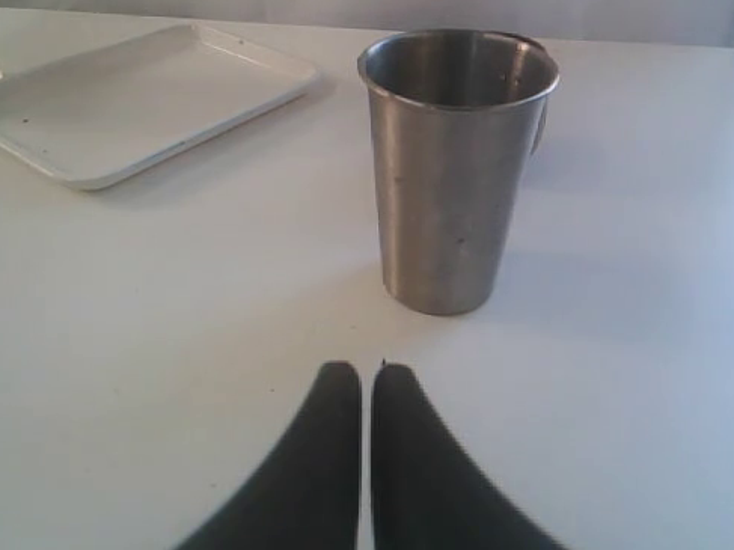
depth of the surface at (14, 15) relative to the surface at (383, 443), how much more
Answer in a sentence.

It's 620 millimetres farther away.

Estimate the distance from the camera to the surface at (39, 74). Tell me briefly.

Approximately 571 millimetres.

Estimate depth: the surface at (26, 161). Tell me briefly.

Approximately 476 millimetres.

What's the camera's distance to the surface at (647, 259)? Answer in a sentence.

Its depth is about 419 millimetres.

